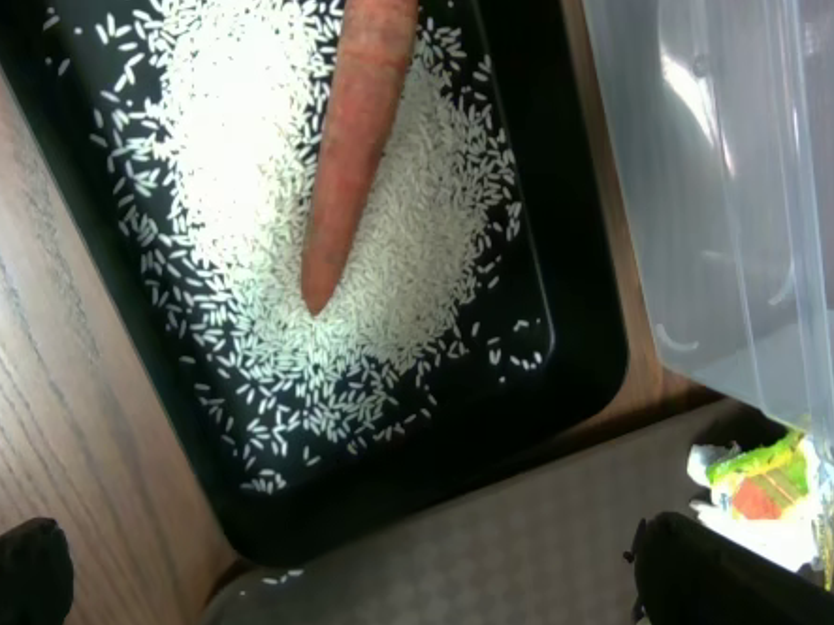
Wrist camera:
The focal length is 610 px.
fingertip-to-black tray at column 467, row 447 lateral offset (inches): right 2
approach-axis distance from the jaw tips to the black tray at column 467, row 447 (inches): 6
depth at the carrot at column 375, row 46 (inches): 8
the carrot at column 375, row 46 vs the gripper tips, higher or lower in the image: higher
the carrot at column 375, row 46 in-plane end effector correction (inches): right 0, then up 3
